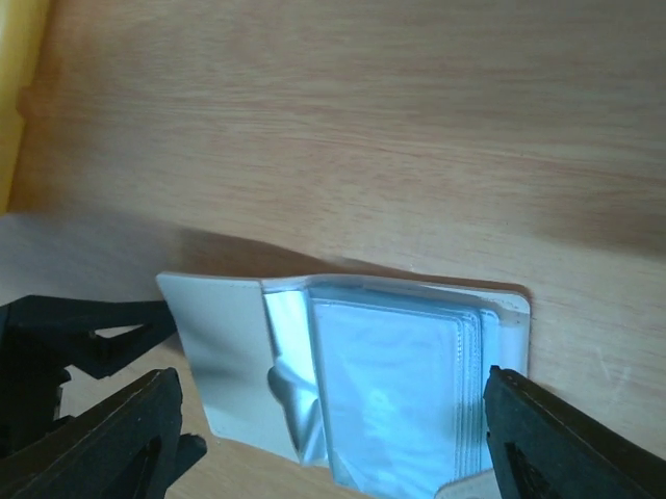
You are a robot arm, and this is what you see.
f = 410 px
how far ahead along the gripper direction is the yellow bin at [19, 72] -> About 14.8 centimetres
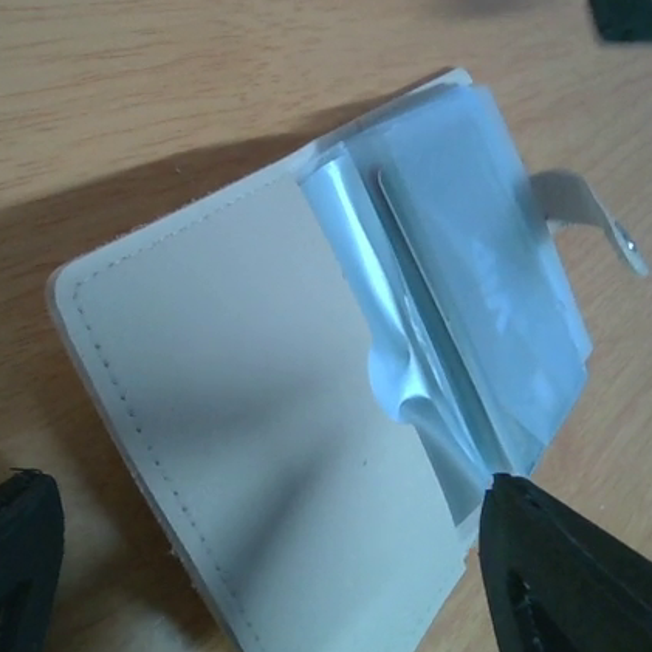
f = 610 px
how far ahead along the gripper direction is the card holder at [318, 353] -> About 3.0 centimetres
